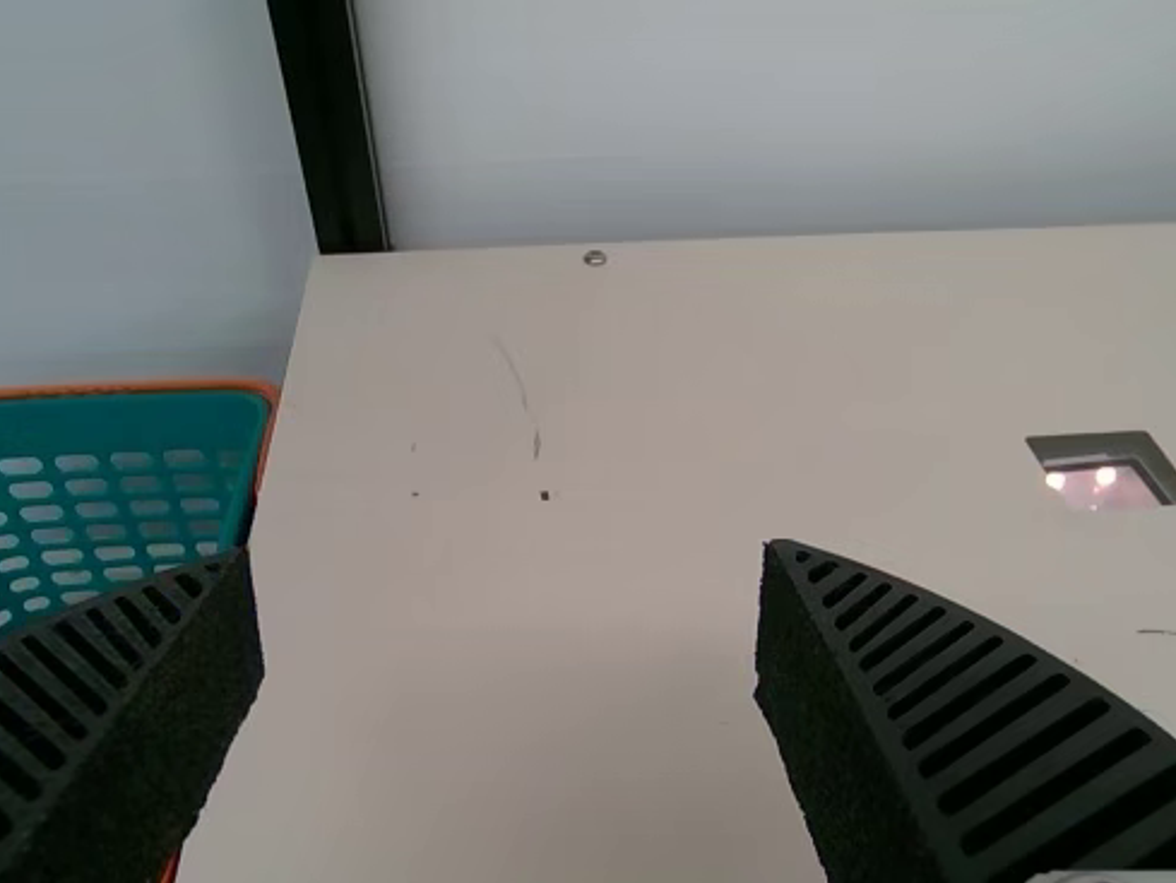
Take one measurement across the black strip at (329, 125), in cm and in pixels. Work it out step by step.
Real size ≈ 4.1 cm
Edges: (293, 132), (366, 119)
Apparent size = √((366 − 293)² + (132 − 119)²) = 74 px
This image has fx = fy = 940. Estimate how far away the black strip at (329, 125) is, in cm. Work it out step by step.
Depth = focal length × real size / apparent size = 940 × 4.1 / 74 = 52.1 cm
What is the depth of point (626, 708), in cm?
34.4
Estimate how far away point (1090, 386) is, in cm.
46.8
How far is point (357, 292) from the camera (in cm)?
53.2
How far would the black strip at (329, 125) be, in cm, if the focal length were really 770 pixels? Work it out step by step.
Depth = focal length × real size / apparent size = 770 × 4.1 / 74 = 42.7 cm
